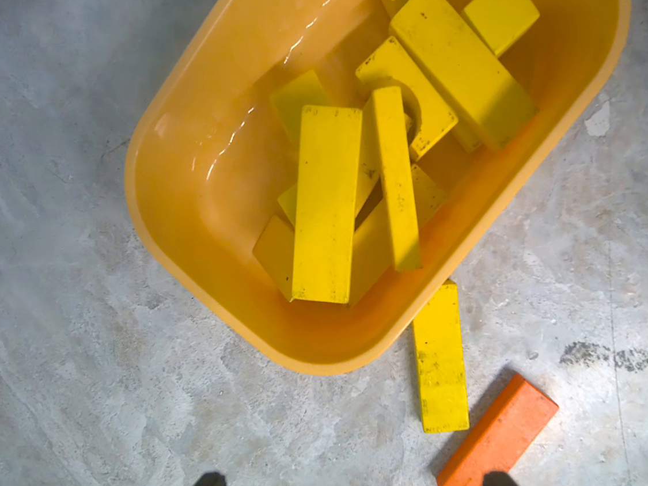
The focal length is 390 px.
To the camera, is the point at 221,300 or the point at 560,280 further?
the point at 560,280

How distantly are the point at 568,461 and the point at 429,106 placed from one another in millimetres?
235

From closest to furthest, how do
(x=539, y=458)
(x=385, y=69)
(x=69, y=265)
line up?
1. (x=385, y=69)
2. (x=539, y=458)
3. (x=69, y=265)

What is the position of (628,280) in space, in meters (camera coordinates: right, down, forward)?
(0.195, 0.023, 0.233)

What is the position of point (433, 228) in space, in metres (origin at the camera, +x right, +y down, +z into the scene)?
(0.068, -0.008, 0.235)

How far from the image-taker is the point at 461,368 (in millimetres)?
236

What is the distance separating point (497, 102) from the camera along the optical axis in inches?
8.31

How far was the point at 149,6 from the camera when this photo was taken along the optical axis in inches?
10.55

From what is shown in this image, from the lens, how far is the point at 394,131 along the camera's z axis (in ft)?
0.670

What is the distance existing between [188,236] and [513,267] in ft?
0.660

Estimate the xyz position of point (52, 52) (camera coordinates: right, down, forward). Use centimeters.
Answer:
(-17.8, -11.7, 27.8)

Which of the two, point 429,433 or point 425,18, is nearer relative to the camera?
point 425,18

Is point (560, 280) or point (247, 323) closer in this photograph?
point (247, 323)

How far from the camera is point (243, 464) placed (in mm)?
271

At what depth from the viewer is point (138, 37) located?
0.270m

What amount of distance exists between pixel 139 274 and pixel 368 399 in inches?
6.94

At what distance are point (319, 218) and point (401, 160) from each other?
0.052 metres

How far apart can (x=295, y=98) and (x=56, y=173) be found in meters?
0.177

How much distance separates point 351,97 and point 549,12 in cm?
11.9

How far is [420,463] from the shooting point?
0.255 metres

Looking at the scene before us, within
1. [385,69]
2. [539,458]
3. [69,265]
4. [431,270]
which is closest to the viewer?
[431,270]

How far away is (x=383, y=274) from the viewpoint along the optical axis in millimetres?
243

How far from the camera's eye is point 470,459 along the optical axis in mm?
237
